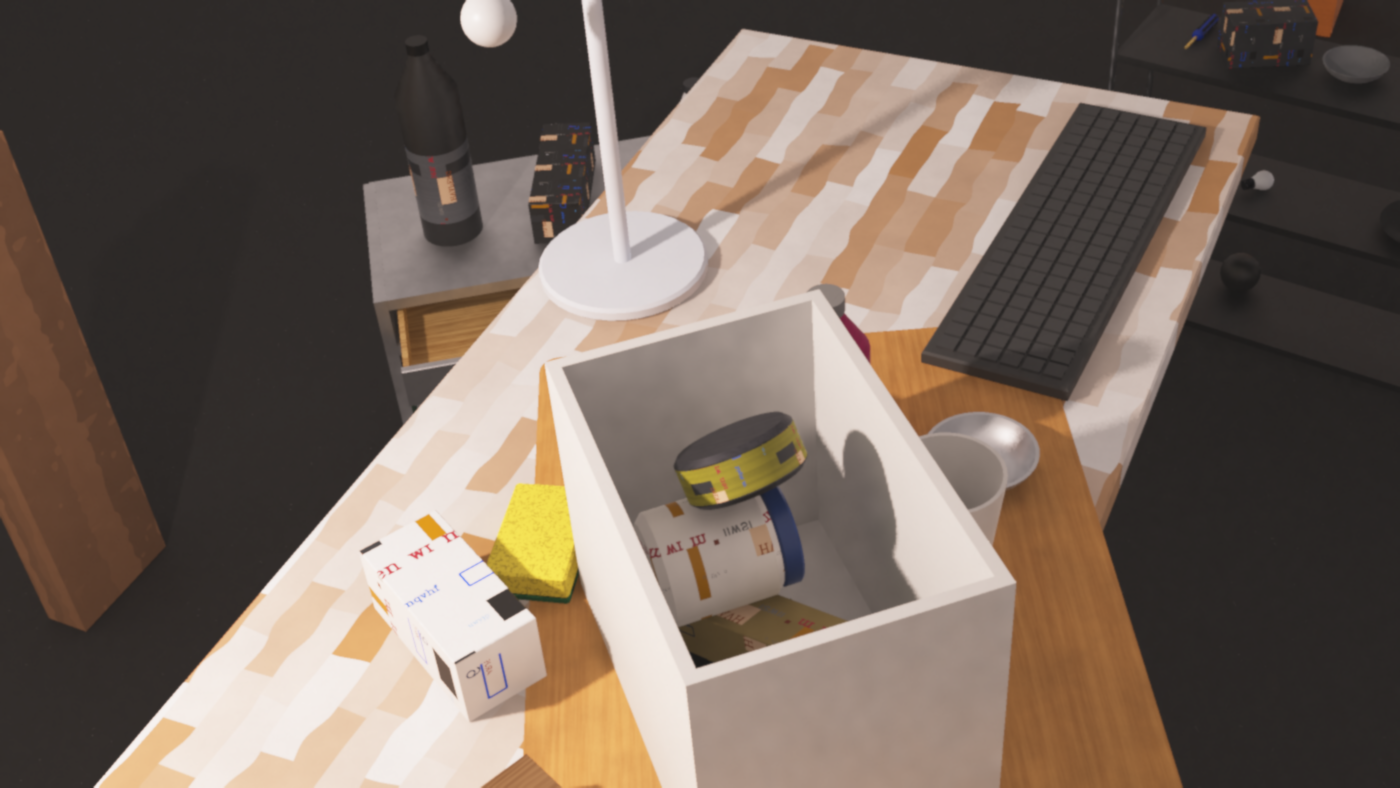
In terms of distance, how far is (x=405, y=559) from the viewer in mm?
1232

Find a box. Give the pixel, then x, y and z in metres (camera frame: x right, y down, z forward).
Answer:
(454,614), at (-0.172, 0.155, 1.188)

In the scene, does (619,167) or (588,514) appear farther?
(619,167)

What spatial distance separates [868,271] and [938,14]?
2323 millimetres

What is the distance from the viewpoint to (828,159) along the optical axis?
5.594 feet

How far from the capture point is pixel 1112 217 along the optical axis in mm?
1569

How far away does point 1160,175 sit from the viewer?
5.299 ft

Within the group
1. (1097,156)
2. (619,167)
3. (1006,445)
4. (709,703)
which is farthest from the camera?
(1097,156)

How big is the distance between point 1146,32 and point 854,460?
5.688ft

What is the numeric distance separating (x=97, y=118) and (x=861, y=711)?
308.8cm

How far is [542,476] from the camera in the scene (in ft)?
4.533

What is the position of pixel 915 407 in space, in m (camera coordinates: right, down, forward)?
(0.180, 0.011, 1.415)

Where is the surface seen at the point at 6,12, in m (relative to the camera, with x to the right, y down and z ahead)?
(-1.657, -0.911, 4.043)

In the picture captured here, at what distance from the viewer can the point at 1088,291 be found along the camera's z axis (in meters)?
1.489

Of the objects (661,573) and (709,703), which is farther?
(661,573)

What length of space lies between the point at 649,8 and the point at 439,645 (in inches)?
113.25

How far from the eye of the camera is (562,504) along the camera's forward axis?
1.315 m

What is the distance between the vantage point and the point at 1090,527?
1298mm

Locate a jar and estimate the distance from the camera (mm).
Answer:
(721,554), 1114 mm
